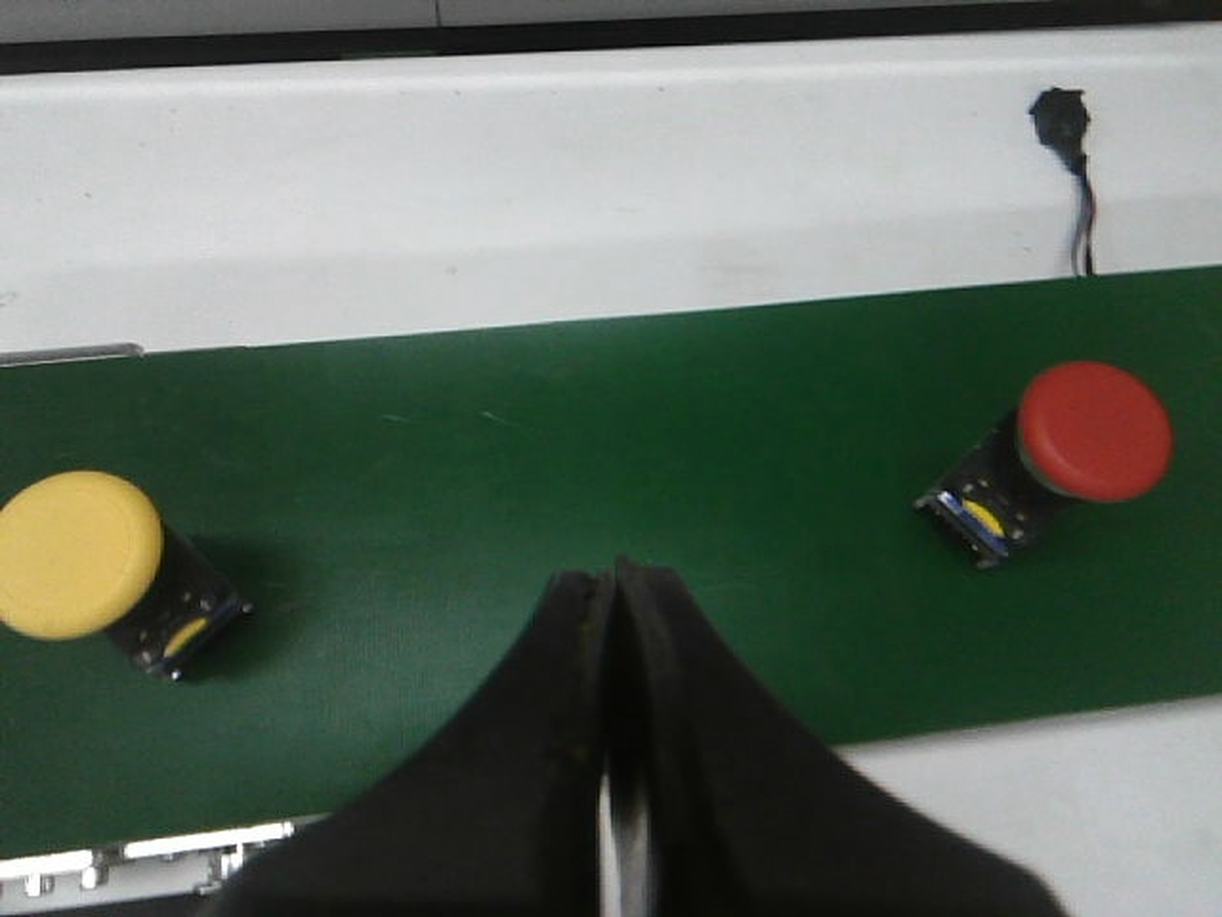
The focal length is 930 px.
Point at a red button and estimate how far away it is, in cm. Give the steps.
Position in the image: (1093, 421)
Edges: (1095, 362), (1095, 499)
Apparent size = 499 − 362 = 137 px
Physical size ≈ 3.7 cm
Distance = focal length × physical size / apparent size = 930 × 3.7 / 137 = 25.1 cm
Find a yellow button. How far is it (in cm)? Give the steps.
Position in the image: (83, 530)
Edges: (81, 472), (81, 635)
Apparent size = 635 − 472 = 163 px
Physical size ≈ 3.9 cm
Distance = focal length × physical size / apparent size = 930 × 3.9 / 163 = 22.3 cm
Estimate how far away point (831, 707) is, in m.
0.277
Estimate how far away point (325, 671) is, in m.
0.273
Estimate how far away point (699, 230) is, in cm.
41.7
